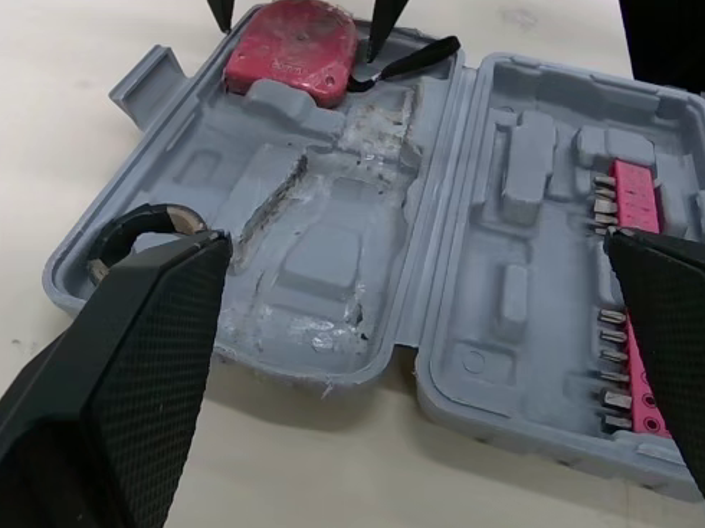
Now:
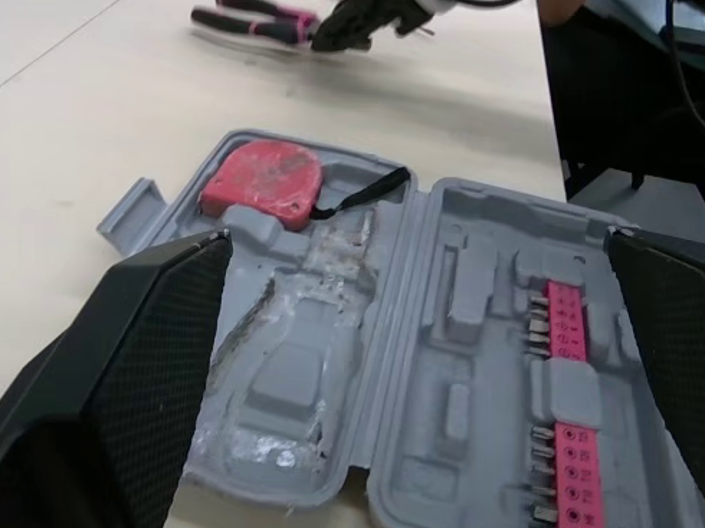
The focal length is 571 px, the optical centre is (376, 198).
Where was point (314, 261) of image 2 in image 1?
[350, 139]
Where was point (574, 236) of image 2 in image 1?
[642, 117]
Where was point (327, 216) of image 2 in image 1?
[365, 88]
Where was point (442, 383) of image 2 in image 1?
[496, 265]
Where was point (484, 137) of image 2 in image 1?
[537, 18]
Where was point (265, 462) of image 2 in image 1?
[300, 343]
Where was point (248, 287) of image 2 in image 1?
[277, 164]
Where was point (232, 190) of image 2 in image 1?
[258, 65]
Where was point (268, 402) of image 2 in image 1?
[302, 281]
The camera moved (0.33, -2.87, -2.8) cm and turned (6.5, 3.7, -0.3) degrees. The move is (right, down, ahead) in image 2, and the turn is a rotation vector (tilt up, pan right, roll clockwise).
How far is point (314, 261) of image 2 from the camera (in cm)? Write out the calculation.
Match in image 1: (350, 139)
Lens distortion: small
Corrected for the turn = (350, 139) rotated by (-6.5, -3.7, 0.3) degrees = (313, 204)
Shift in y = 204 - 261 = -57 px
Pixels from centre = 204 - 198 = 6 px
Depth = (focal length · move down - pixels from centre · move ahead) / shift = (571 · (-2.87) - 6 · (-2.8)) / (-57) = (-1638.77 - (-16.8)) / (-57) = -1621.97 / (-57) = 28.5 cm
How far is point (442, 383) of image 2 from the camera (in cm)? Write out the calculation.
Match in image 1: (496, 265)
Lens distortion: small
Corrected for the turn = (496, 265) rotated by (-6.5, -3.7, 0.3) degrees = (459, 331)
Shift in y = 331 - 383 = -52 px
Pixels from centre = 331 - 198 = 133 px
Depth = (focal length · move down - pixels from centre · move ahead) / shift = (571 · (-2.87) - 133 · (-2.8)) / (-52) = (-1638.77 - (-372.4)) / (-52) = -1266.37 / (-52) = 24.4 cm
